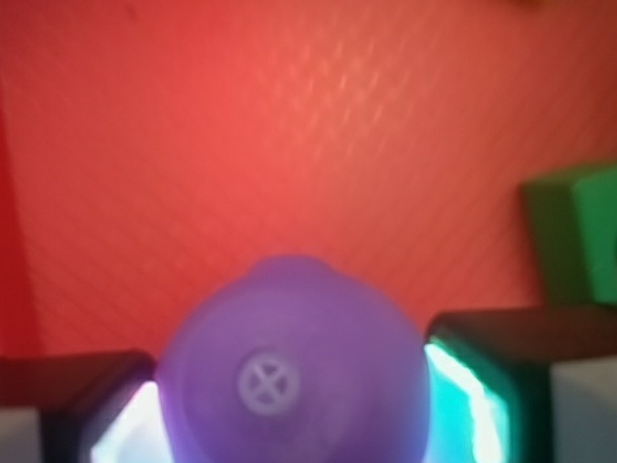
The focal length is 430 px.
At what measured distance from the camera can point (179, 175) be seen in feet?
0.47

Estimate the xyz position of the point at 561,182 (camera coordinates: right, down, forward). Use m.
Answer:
(0.080, -0.015, 0.135)

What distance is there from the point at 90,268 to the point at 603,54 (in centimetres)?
19.8

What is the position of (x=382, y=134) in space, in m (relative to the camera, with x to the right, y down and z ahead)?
(0.025, -0.033, 0.147)

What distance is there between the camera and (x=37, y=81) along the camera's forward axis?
137mm

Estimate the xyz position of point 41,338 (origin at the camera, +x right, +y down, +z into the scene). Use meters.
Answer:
(-0.094, 0.037, 0.145)

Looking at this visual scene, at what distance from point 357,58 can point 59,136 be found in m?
0.10

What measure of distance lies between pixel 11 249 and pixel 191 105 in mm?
79

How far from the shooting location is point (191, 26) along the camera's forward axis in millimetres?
139

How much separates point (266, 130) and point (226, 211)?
3.0cm

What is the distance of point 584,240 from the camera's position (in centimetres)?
13.2

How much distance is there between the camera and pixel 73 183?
141mm

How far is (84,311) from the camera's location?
0.477 feet

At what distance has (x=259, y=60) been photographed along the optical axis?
0.466 ft

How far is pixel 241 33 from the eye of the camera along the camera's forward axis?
14.1cm

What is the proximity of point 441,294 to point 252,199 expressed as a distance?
0.244 feet

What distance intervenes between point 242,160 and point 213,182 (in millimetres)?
12

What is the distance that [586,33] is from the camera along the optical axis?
150mm
